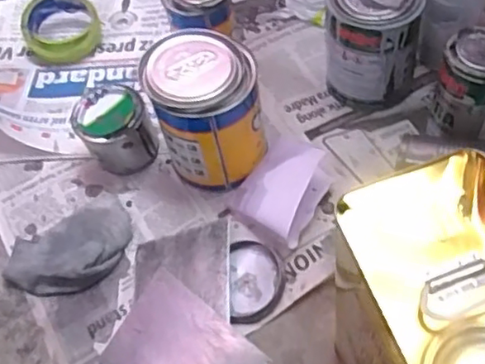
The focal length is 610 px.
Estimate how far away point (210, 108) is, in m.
0.573
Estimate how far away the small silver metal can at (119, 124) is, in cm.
65.6
